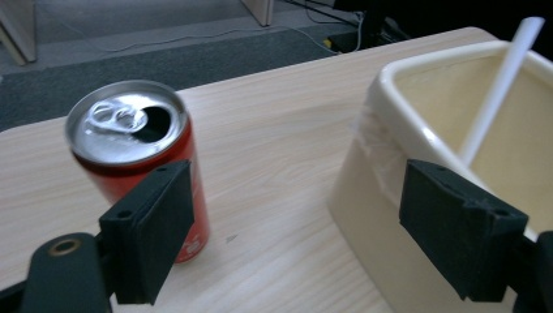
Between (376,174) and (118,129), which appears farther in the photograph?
(376,174)

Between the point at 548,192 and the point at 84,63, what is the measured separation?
5.375ft

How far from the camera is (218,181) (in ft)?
0.94

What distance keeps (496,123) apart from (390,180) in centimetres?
15.7

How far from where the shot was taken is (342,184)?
0.24 metres

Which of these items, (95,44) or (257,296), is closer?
(257,296)

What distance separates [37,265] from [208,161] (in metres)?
0.25

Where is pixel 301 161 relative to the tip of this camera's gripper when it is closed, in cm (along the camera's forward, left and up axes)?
(20.2, -1.9, 0.3)

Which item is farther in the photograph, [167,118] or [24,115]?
[24,115]

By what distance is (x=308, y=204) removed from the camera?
0.935 feet

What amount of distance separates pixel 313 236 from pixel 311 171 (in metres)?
0.07

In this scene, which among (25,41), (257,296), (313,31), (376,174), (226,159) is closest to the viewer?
(376,174)

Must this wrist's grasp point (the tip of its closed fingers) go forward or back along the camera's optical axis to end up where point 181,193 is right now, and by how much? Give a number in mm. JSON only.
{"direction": "back", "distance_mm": 24}

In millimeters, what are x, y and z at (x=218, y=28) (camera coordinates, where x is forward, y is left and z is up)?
(1624, 335, 742)

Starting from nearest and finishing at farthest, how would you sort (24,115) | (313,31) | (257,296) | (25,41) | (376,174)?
(376,174) < (257,296) < (24,115) < (25,41) < (313,31)

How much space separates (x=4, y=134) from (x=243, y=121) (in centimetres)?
24.7

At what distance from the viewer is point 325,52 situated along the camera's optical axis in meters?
1.60

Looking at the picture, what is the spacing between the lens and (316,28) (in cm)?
174.3

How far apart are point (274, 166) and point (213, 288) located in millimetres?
134

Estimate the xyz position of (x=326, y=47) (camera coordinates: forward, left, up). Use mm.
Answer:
(1631, -289, 631)

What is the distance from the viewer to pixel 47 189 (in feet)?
0.86

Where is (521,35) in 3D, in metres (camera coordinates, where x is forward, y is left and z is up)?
(0.213, -0.185, 0.092)

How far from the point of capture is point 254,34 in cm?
162.5

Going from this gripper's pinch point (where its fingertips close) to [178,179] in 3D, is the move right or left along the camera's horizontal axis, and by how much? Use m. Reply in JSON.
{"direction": "left", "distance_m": 0.040}

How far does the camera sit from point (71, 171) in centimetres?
27.5

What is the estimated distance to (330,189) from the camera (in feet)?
0.98

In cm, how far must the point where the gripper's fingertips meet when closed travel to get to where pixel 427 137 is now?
7.7
